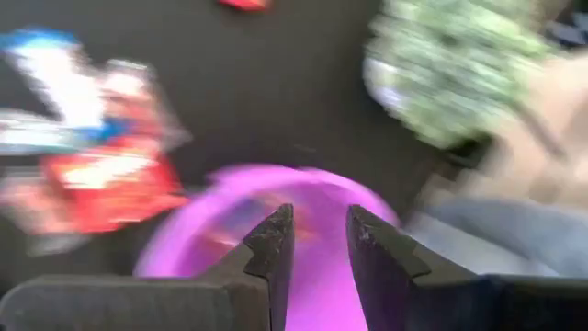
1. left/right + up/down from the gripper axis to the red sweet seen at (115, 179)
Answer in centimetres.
Aligning the claw with the red sweet seen at (115, 179) in gripper coordinates takes 17.3 centimetres left and 4.5 centimetres down.
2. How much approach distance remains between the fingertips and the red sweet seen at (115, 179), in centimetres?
Along the gripper's pointing direction, the red sweet seen at (115, 179) lies ahead of the fingertips by 14.8 centimetres.
